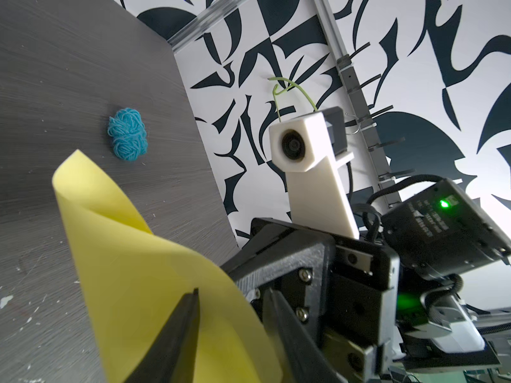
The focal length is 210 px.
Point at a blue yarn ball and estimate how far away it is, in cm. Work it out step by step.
Location: (125, 129)
Endpoints: (119, 110), (135, 159)
Size in pixels = √((135 - 119)² + (159 - 110)²) = 52 px
Actual size ≈ 8.8 cm
Depth = focal length × actual size / size in pixels = 210 × 8.8 / 52 = 35.5 cm
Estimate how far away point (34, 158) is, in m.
0.266
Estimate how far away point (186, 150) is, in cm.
59.8
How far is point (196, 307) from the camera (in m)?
0.089
